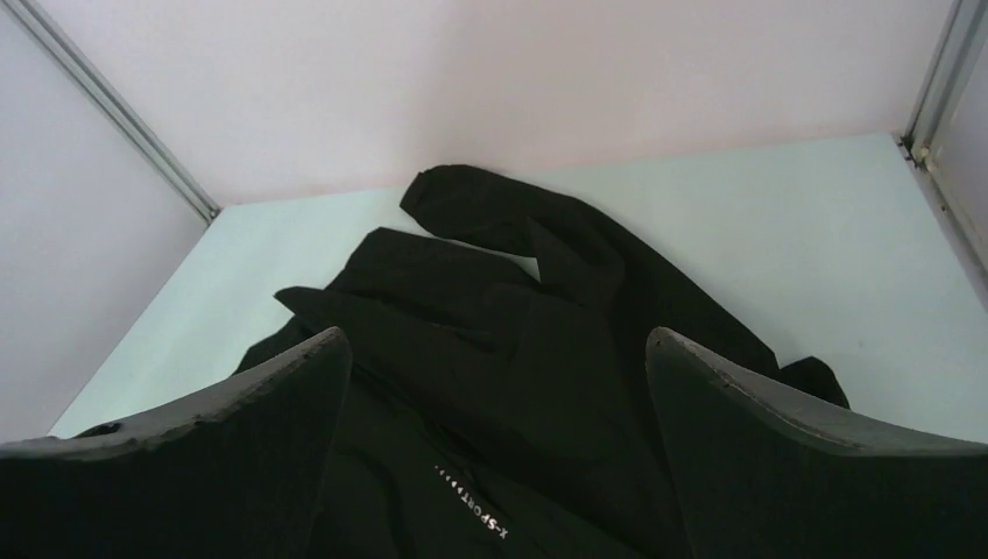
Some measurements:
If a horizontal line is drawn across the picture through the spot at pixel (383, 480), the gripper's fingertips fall above it.
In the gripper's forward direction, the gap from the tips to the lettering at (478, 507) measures 4.4 centimeters.
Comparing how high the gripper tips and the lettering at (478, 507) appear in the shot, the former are higher.
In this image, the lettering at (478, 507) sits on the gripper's left.
